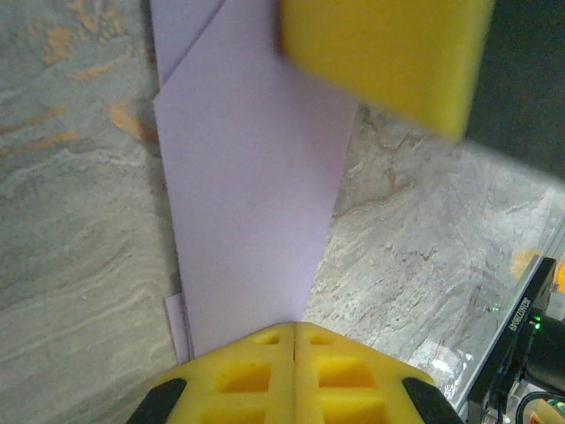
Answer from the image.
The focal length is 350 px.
more distant of the lilac paper located at column 252, row 194 / the marbled table located at column 71, row 221: the lilac paper
distant one of pixel column 445, row 379, pixel column 226, row 293: pixel column 445, row 379
distance from camera to pixel column 549, row 365: 0.28m
